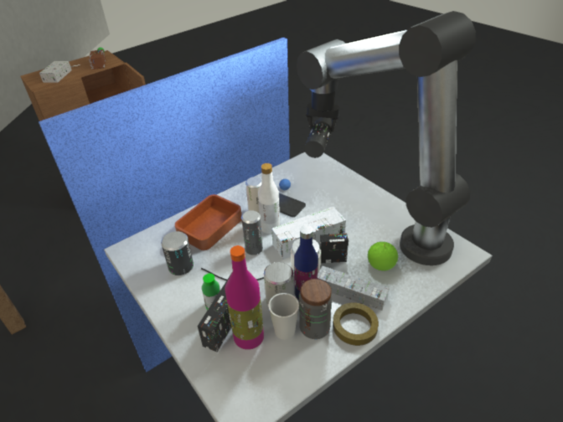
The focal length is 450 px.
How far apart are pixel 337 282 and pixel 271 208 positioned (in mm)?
294

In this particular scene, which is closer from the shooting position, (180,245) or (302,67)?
(180,245)

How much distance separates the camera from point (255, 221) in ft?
4.04

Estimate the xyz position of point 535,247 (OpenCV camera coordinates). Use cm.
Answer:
(140.5, 20.3, 261.3)

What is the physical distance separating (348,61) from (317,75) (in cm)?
11.3

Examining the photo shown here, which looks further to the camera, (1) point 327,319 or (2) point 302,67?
(2) point 302,67

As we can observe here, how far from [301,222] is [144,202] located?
600mm

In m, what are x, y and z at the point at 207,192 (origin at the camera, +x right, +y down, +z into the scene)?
(-0.289, -0.073, 1.736)

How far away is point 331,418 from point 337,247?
100.7 centimetres

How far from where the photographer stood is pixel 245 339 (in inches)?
41.43

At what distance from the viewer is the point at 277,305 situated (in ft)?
3.58

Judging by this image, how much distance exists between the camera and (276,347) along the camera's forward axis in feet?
3.55

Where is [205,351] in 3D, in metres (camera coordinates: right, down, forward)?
(-0.184, 0.339, 1.078)

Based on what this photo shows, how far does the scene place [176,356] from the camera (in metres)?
1.07

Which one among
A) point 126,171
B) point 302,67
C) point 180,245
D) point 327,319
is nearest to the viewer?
point 327,319

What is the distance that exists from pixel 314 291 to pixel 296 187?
591 millimetres

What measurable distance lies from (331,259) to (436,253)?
0.928ft

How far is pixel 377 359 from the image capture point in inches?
82.75

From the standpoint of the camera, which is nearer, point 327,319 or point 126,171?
point 327,319

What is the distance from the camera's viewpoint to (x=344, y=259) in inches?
50.46

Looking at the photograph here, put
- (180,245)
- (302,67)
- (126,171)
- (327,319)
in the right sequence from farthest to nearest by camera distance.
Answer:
(126,171)
(302,67)
(180,245)
(327,319)

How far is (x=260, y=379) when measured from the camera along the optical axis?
3.352 ft

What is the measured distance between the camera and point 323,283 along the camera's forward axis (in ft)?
3.43
